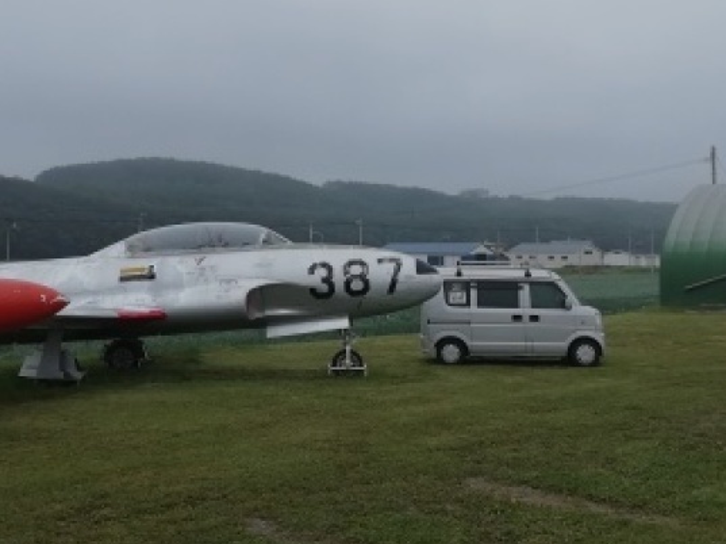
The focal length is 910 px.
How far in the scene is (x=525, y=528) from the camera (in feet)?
22.0

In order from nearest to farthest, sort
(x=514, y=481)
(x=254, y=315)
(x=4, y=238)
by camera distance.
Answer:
1. (x=514, y=481)
2. (x=254, y=315)
3. (x=4, y=238)

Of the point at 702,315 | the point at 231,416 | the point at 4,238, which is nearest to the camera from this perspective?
the point at 231,416

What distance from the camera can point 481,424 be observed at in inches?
425

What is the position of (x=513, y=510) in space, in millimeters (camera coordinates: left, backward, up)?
(-1152, -7146, -1828)

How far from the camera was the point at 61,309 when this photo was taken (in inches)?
502

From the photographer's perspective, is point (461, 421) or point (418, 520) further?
point (461, 421)

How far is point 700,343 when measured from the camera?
2102cm

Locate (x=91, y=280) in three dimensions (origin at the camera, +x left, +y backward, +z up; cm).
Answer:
(469, -1575, -15)

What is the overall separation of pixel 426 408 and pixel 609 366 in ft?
19.1

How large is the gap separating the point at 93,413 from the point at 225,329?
3942mm

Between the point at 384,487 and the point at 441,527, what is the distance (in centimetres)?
117

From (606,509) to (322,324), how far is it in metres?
8.74

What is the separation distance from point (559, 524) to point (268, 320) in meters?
9.46

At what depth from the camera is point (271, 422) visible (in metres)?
11.0

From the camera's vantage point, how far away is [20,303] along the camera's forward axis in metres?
11.9

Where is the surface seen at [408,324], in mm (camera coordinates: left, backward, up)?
(-1457, -29170, -1643)

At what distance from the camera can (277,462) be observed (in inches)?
347

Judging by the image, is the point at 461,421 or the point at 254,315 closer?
the point at 461,421

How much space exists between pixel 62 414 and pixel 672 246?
97.8 ft

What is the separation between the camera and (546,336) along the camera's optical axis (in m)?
16.6

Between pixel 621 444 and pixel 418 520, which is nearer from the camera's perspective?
pixel 418 520

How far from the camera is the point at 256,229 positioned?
16.2m
